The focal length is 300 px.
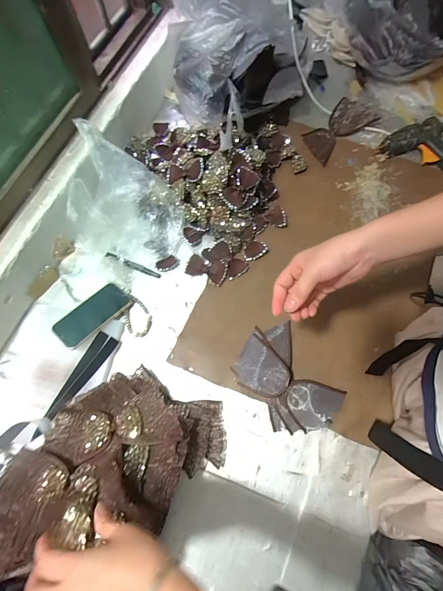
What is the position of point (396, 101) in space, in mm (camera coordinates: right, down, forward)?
(477, -531, 808)

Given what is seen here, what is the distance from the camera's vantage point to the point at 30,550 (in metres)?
0.408

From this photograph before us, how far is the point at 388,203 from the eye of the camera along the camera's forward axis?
72.2 cm

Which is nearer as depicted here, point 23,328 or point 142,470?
point 142,470

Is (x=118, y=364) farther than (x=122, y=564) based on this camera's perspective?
Yes

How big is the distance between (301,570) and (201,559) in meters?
0.169

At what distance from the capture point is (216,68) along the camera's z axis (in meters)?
0.609

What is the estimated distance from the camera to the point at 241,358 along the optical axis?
60.9 centimetres

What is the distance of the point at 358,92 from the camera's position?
0.840 meters

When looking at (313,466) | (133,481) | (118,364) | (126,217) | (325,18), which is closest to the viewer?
(133,481)

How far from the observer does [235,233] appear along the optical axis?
666 millimetres

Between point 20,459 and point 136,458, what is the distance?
168 millimetres

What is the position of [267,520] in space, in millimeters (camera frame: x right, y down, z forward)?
(81, 397, 522)

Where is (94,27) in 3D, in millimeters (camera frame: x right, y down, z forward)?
(-345, -726, 802)

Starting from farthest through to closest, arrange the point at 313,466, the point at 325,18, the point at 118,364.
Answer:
the point at 325,18, the point at 118,364, the point at 313,466

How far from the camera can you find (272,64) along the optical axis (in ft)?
2.281

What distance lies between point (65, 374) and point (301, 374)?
47.5 cm

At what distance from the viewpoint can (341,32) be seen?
0.828 m

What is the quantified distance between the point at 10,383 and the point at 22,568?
1.052ft

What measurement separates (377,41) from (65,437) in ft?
3.664

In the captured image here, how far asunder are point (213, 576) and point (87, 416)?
1.121 feet

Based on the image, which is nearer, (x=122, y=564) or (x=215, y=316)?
(x=122, y=564)

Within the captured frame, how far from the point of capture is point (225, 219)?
2.199ft
